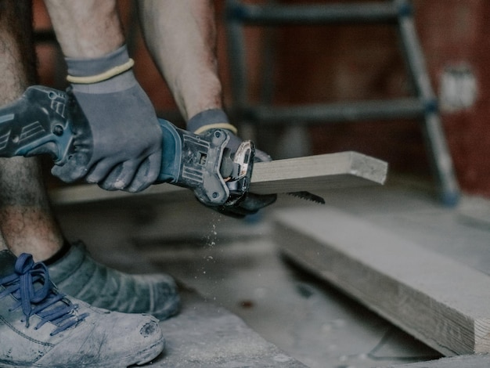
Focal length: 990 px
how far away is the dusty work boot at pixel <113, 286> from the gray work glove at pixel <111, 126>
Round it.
1 foot
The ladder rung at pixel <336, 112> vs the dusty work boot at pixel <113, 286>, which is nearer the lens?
the dusty work boot
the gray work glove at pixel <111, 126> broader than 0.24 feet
yes
